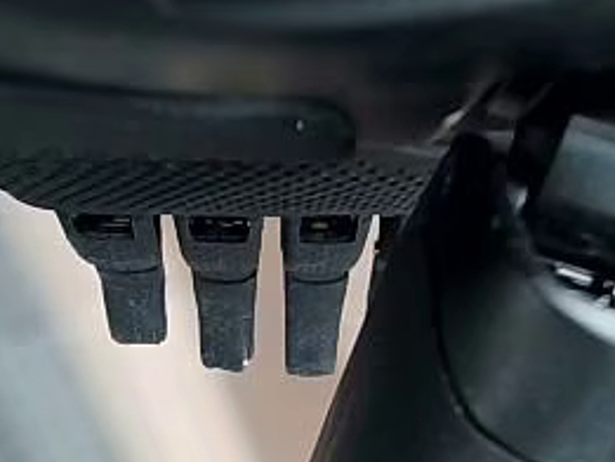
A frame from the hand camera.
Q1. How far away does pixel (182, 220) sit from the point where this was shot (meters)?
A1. 0.12 metres

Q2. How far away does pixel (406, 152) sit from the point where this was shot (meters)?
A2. 0.07 metres

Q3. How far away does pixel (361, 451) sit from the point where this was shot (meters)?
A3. 0.06 metres

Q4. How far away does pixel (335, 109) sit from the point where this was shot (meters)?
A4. 0.06 metres

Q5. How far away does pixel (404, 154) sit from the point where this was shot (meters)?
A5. 0.08 metres

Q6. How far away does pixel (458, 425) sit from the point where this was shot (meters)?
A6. 0.06 metres

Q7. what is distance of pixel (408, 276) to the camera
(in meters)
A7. 0.06 metres

